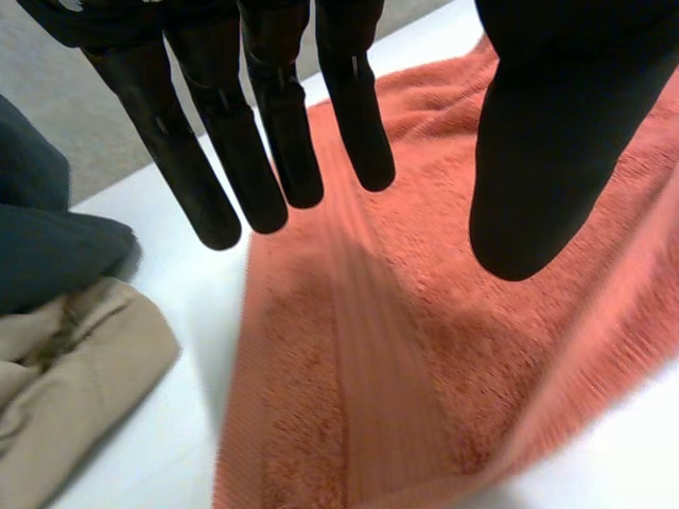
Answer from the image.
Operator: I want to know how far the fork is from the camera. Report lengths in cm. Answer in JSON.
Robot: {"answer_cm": null}
Operator: What is the distance between the camera and the surface at (309, 382)? Report lengths in cm. Answer in JSON.
Robot: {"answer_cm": 15.3}
